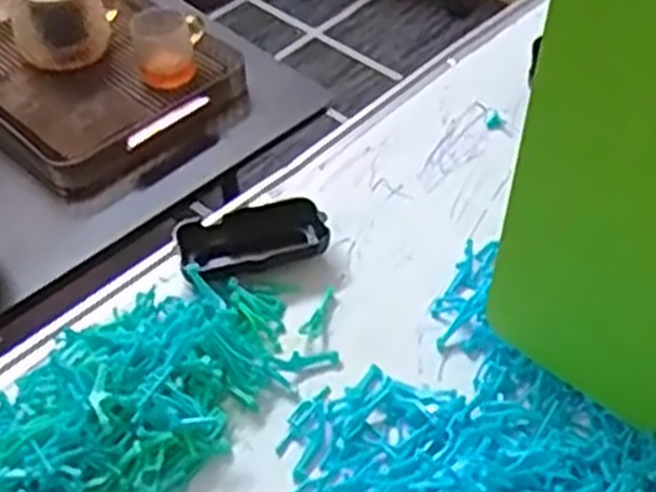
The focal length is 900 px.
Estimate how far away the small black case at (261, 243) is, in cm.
67.2
